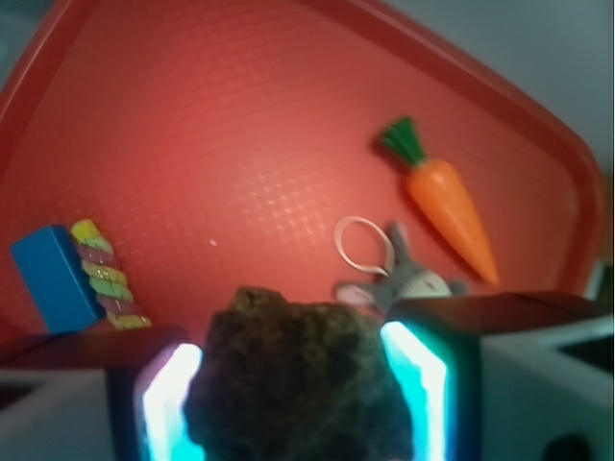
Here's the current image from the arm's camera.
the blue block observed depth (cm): 16.5
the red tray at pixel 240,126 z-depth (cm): 19.2
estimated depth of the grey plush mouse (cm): 17.9
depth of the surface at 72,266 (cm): 16.7
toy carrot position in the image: 448,207
